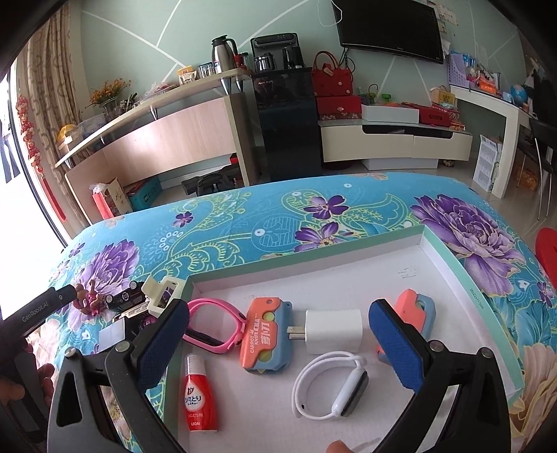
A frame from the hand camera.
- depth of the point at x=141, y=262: 295 mm
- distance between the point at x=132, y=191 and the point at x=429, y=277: 1768 mm
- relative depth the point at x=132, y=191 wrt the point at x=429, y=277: 1142 mm
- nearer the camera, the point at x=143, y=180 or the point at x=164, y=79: The point at x=164, y=79
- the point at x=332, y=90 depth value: 1101 mm
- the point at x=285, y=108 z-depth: 1002 mm
